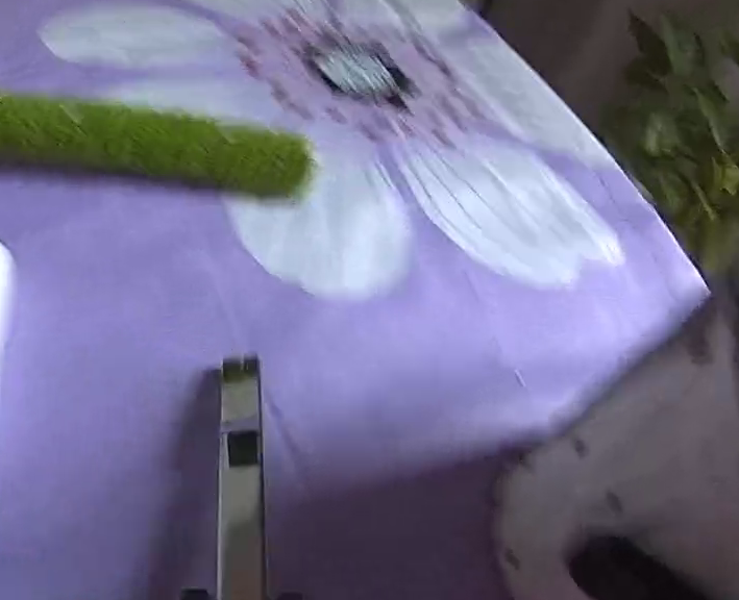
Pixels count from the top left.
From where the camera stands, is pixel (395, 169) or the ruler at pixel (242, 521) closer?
The ruler at pixel (242, 521) is closer.
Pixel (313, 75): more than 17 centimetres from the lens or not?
yes
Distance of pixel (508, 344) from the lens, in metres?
The camera is 0.208 metres from pixel (508, 344).
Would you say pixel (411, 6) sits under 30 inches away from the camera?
yes
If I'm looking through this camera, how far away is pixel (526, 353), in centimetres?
Looks like 20.9 centimetres.
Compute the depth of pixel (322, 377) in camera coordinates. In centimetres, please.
The depth is 18.1 centimetres.
